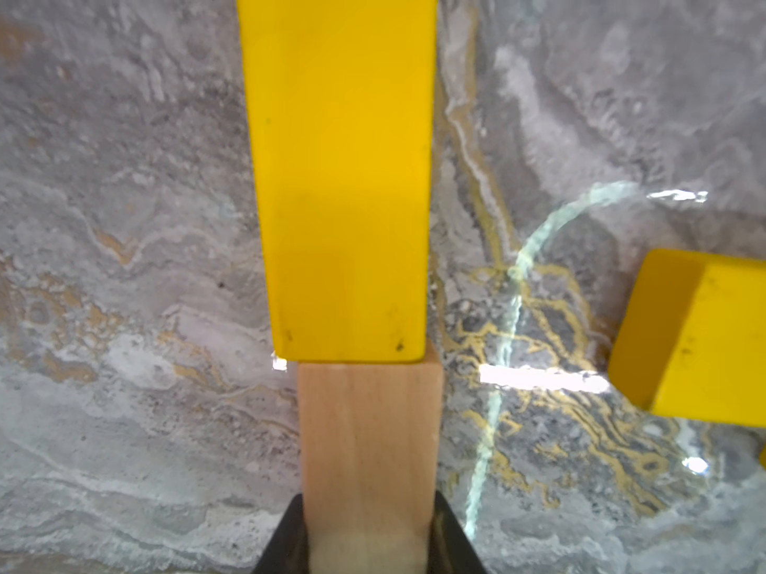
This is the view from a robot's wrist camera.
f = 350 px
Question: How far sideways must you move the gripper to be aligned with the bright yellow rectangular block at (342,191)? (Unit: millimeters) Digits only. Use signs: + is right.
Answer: -4

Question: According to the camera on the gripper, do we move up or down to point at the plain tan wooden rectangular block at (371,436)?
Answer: up

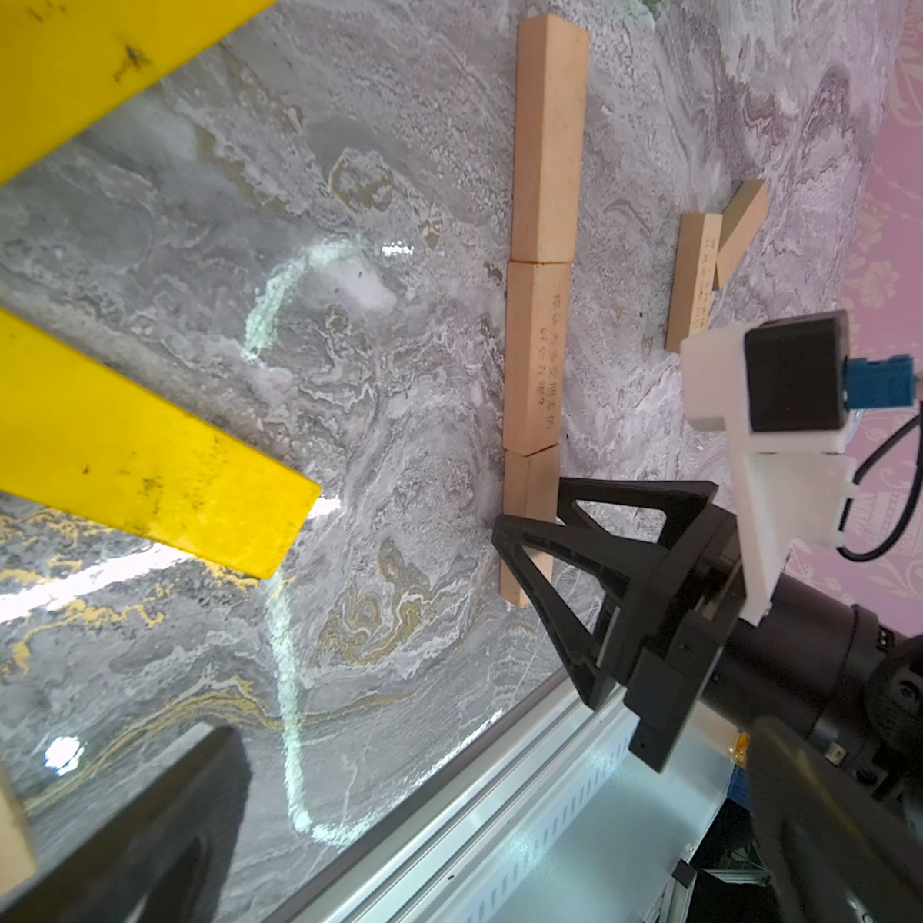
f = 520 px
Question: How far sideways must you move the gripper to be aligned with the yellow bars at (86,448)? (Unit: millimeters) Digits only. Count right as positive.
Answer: -89

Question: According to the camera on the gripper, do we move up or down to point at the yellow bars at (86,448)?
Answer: up

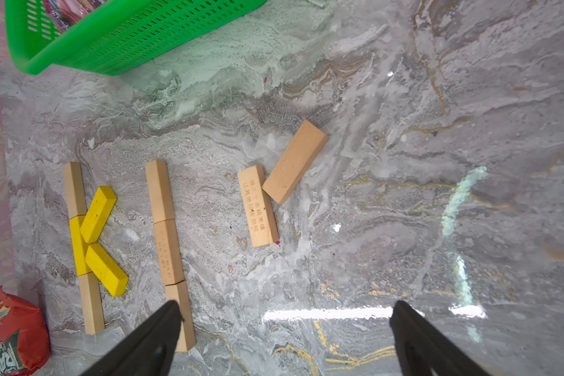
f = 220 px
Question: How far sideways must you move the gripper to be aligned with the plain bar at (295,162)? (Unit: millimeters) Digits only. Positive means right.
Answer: 10

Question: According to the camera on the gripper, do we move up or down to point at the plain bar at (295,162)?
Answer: up

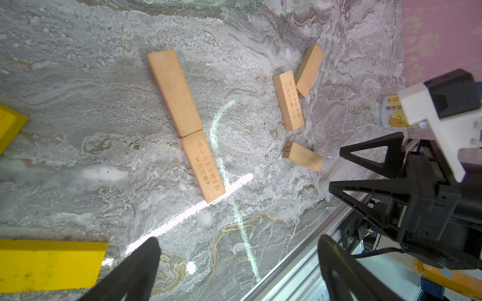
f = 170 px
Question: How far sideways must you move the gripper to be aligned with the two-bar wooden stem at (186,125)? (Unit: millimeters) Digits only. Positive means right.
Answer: -53

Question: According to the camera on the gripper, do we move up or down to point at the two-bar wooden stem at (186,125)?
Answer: up

